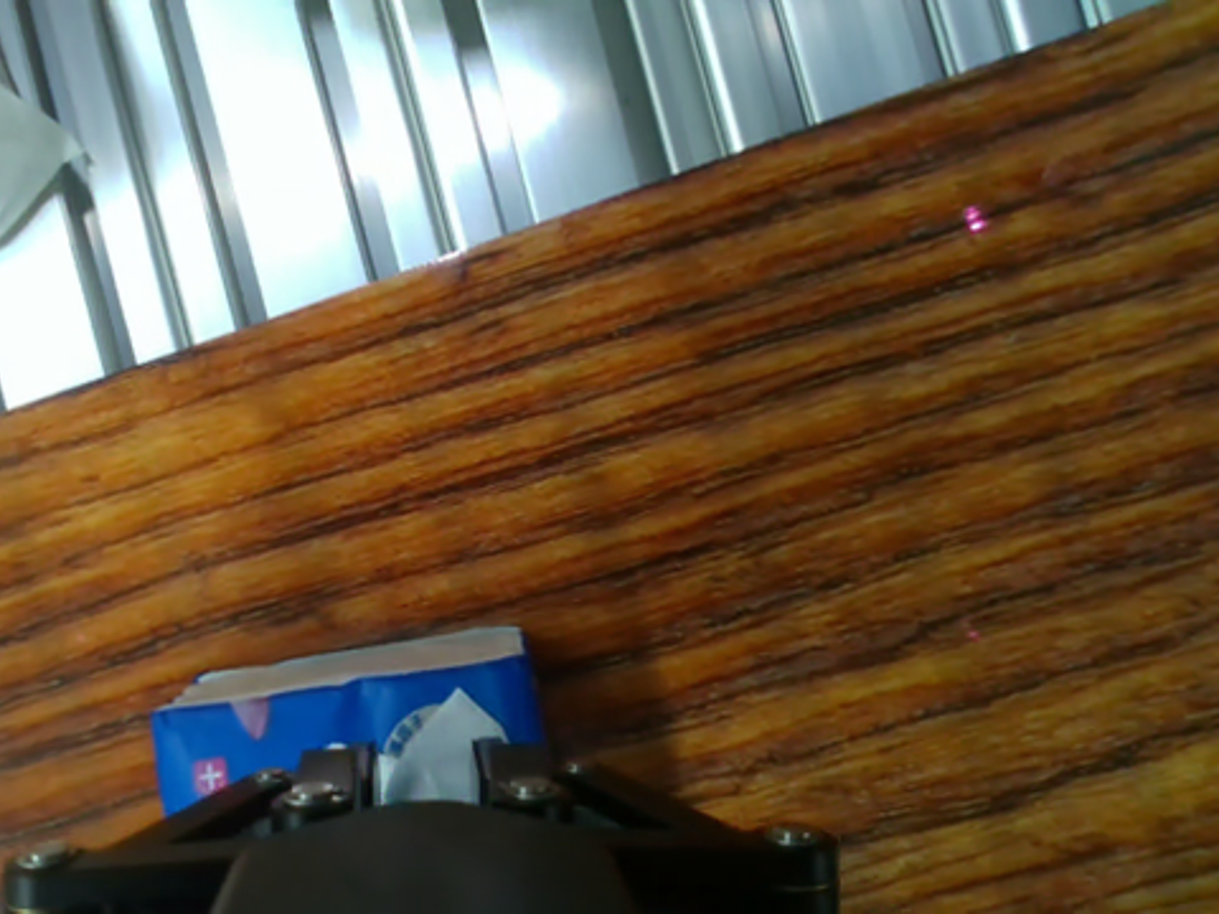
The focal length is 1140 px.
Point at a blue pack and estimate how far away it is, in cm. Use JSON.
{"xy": [359, 696], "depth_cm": 27.4}
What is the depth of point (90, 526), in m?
0.325
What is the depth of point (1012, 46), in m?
0.308
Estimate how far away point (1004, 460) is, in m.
0.305
